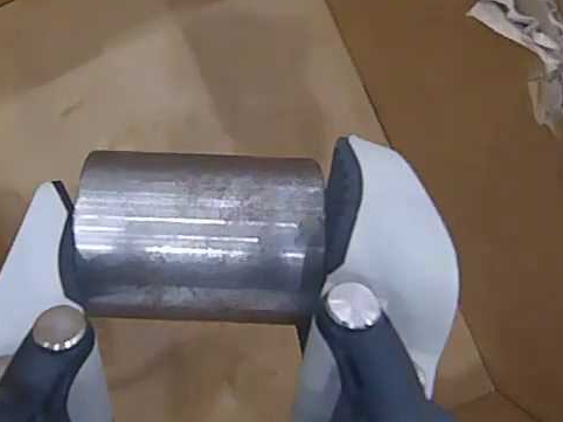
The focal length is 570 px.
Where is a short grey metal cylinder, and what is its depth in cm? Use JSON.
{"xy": [194, 235], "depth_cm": 10.9}
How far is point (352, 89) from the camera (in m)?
0.28
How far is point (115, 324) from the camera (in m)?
0.29
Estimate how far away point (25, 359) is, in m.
0.08
